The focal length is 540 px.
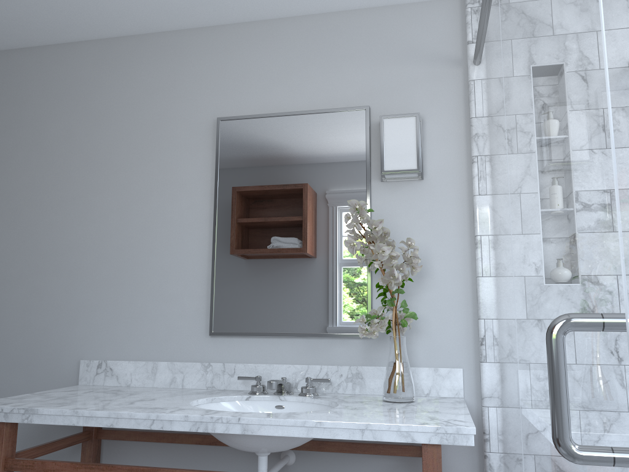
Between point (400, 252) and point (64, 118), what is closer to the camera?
point (400, 252)

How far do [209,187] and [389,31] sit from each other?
1057 mm

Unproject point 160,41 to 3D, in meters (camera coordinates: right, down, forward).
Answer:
(-0.75, -0.94, 2.64)

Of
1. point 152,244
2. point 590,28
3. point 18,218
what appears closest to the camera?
point 152,244

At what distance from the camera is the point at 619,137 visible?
111 inches

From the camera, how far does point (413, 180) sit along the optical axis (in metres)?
2.27

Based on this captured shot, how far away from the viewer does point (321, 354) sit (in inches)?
88.0

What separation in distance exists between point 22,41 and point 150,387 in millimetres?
1846

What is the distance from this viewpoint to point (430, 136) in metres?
2.28

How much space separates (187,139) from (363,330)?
125cm

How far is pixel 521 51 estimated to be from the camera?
121 inches

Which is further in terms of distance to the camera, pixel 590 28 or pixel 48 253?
pixel 590 28

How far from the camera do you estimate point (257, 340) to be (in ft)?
7.55

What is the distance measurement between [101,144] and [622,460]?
7.94 feet

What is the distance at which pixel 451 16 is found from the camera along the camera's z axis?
2.35 metres

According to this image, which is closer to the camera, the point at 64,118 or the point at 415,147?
the point at 415,147

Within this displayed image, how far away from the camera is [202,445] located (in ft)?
7.48

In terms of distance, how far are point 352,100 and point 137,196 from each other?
1078mm

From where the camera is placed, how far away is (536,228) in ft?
8.60

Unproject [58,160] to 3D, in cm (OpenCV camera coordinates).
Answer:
(-125, -37, 265)

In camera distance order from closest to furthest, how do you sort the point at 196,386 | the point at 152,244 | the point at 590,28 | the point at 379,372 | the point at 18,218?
the point at 379,372 → the point at 196,386 → the point at 152,244 → the point at 18,218 → the point at 590,28

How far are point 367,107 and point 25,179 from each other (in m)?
1.70

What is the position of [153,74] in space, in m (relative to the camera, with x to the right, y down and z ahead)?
(-0.77, -0.78, 2.62)
